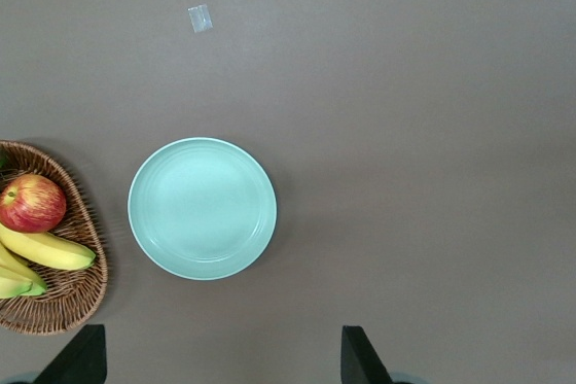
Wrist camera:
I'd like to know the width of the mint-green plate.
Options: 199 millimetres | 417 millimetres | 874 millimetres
199 millimetres
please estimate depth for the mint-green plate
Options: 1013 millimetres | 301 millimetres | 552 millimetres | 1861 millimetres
552 millimetres
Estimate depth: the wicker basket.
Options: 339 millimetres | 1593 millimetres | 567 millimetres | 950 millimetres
567 millimetres
